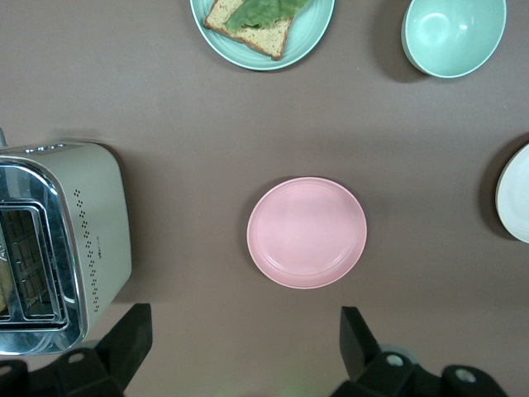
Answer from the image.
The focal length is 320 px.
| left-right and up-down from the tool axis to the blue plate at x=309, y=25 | right by 70 mm, up by 288 mm |
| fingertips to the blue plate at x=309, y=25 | 434 mm |
